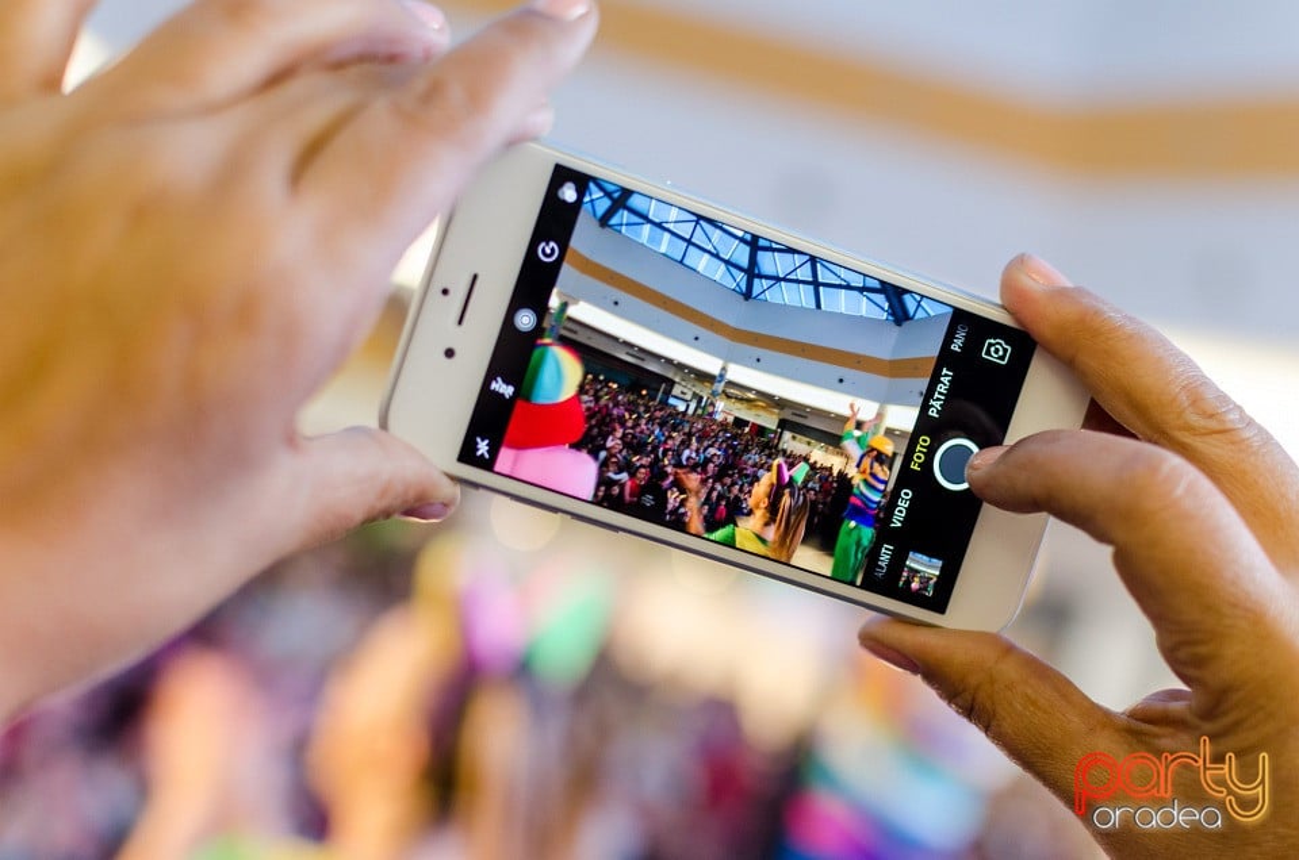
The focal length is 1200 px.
Jaw opening for the white smartphone at pixel (x=721, y=387)?
A. 6.8 cm
B. 13.3 cm
Answer: A
Need to know how long the white smartphone at pixel (x=721, y=387) is before moving on.
A. 39.2 cm
B. 66.6 cm
C. 23.1 cm
D. 13.6 cm
Answer: D
